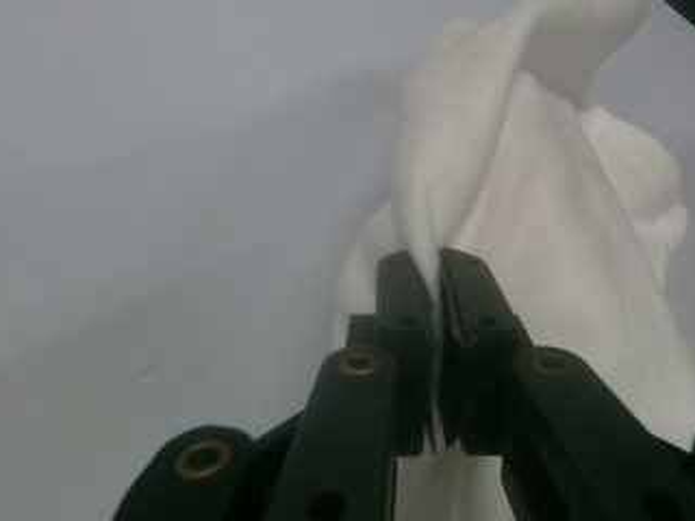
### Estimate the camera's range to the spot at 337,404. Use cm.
6.4 cm from the camera.

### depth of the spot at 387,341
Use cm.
Approximately 7.9 cm.

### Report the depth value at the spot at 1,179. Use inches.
Somewhere near 6.7 in.

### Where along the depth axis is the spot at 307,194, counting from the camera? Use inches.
About 7.9 in from the camera.

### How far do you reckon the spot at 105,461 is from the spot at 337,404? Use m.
Roughly 0.103 m.

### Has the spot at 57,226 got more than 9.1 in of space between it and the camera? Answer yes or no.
No

